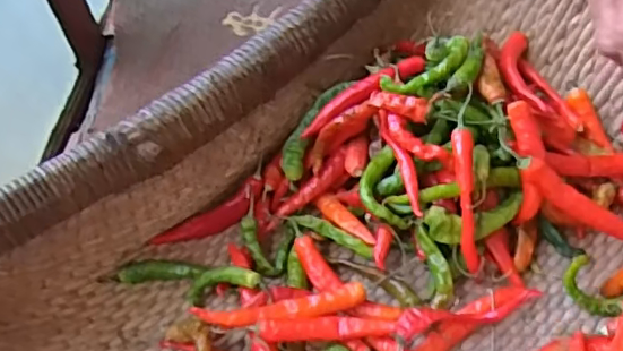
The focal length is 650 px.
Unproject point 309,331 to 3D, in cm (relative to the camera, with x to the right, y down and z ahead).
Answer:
(-0.1, 10.3, 43.4)

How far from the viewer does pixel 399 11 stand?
0.571 meters

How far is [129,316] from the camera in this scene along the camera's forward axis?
1.597ft

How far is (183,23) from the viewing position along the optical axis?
1.187 meters

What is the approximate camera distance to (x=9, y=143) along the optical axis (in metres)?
0.954

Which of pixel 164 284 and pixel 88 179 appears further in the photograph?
pixel 164 284

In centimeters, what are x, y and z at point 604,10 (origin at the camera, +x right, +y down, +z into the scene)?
(16.4, -9.3, 35.5)

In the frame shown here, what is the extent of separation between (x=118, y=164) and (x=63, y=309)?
118 mm

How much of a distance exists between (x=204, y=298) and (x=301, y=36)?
8.11 inches

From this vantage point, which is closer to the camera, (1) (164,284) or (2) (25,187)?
(2) (25,187)

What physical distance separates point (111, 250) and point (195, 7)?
0.810m

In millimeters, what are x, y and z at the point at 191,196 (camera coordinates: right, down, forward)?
(-90, 16, 504)

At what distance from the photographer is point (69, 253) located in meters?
0.478

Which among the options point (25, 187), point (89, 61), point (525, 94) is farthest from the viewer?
point (89, 61)

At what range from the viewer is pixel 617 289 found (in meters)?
0.434

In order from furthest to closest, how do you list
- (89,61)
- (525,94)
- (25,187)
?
(89,61), (525,94), (25,187)

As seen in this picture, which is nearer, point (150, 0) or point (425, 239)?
point (425, 239)

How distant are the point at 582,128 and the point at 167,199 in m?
0.318

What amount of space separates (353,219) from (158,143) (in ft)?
0.485

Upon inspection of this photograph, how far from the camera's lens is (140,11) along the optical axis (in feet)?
3.989

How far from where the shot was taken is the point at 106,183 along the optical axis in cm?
44.2

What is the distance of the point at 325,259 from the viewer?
47.9cm

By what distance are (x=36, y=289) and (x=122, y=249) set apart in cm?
6.4
